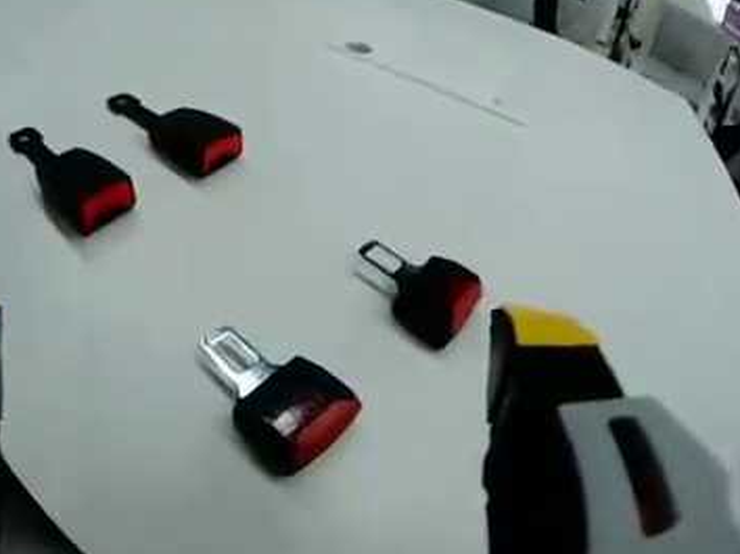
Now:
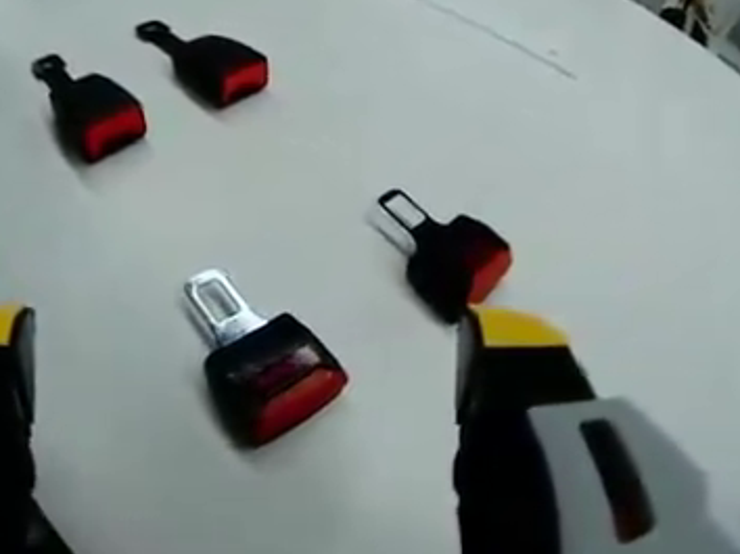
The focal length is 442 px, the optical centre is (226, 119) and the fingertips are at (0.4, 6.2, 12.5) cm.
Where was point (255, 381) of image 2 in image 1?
[283, 418]
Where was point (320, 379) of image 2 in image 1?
[340, 408]
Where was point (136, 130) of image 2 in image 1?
[126, 202]
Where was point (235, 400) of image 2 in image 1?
[266, 438]
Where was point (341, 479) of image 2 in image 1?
[365, 500]
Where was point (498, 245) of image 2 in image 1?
[469, 278]
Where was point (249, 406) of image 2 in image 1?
[282, 440]
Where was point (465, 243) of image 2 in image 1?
[440, 280]
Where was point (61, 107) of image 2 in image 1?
[48, 181]
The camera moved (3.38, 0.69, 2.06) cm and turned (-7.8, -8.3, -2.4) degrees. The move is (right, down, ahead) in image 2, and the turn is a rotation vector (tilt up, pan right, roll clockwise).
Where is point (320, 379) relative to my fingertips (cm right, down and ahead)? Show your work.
Match in image 1: (340, 408)
Lens distortion: too large to triangulate
Estimated depth ≈ 15.4 cm
Right of the camera ≈ 3.8 cm
Down from the camera ≈ 10.5 cm
From the fingertips = (right, down, depth) - fingertips = (3.8, 10.5, 15.4) - (0.4, 6.2, 12.5) = (3.4, 4.3, 2.9) cm
Would closing now pinch that exact spot? no
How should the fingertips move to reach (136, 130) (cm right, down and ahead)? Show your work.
Match in image 1: (126, 202)
Lens distortion: small
Without the rotation = (126, 202) rotated by (7.8, 8.3, 2.4) degrees = (191, 137)
Parallax in x = 191 - 136 = 55 px
Pixels from centre = 191 - 226 = -35 px
Depth = (focal length × move right - pixels from centre × move ahead) / parallax = (442 × 3.38 - (-35) × 2.06) / 55 = (1493.96 - (-72.1)) / 55 = 1566.06 / 55 = 28.5 cm
Right of the camera = (x - centre x) × depth / focal length = (136 - 226) × 28.5 / 442 = -5.8 cm
Down from the camera = (y - centre y) × depth / focal length = (130 - 119) × 28.5 / 442 = 0.7 cm
From the fingertips = (right, down, depth) - fingertips = (-5.8, 0.7, 28.5) - (0.4, 6.2, 12.5) = (-6.2, -5.5, 16.0) cm
Would closing now pinch that exact spot? no
